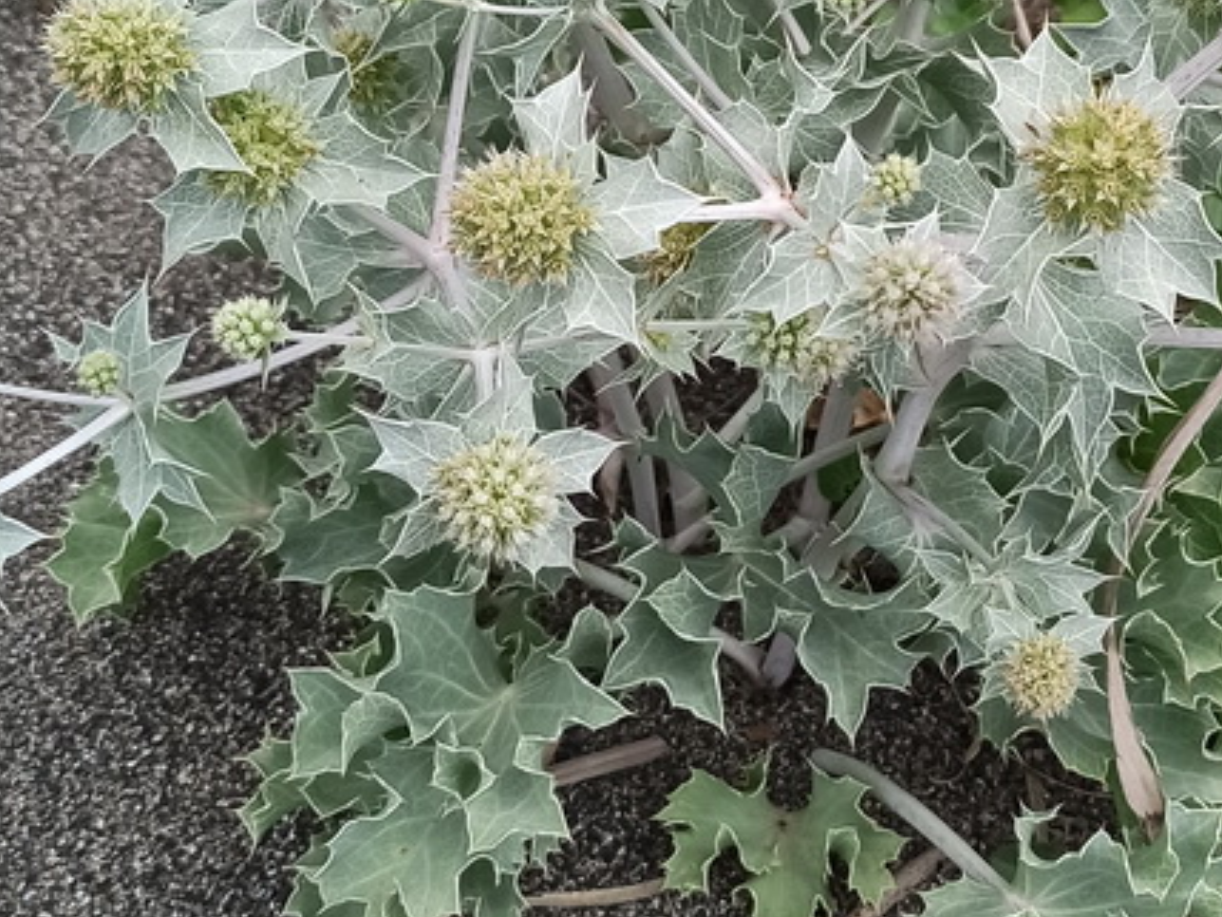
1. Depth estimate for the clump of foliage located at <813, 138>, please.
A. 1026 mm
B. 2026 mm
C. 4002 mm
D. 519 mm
D
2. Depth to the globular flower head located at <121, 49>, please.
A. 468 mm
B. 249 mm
A
